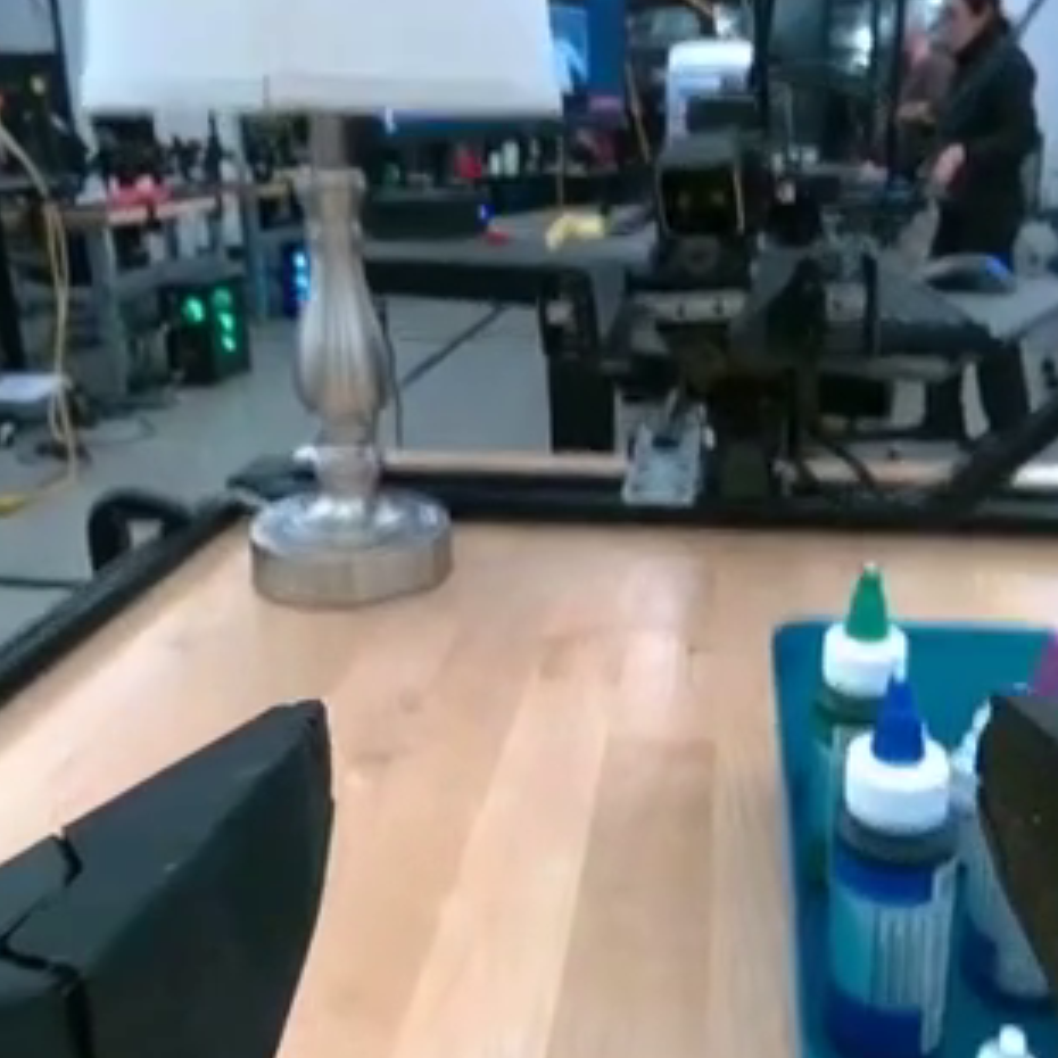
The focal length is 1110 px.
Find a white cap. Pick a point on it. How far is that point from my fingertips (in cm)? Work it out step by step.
Where the fingertips would meet: pixel (647, 723), depth ≈ 11.0 cm
White cap: pixel (895, 793), depth ≈ 29.0 cm
Forward = object depth - fingertip depth = 29.0 - 11.0 = 18.0 cm
Right of the fingertips ≈ 8.2 cm
Down from the fingertips ≈ 5.0 cm
Distance = sqrt(forward^2 + right^2 + down^2) = sqrt(18.0^2 + 8.2^2 + 5.0^2) = 20.4 cm
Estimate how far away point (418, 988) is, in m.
0.356
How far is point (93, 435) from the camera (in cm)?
388.4
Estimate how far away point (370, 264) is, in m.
1.235
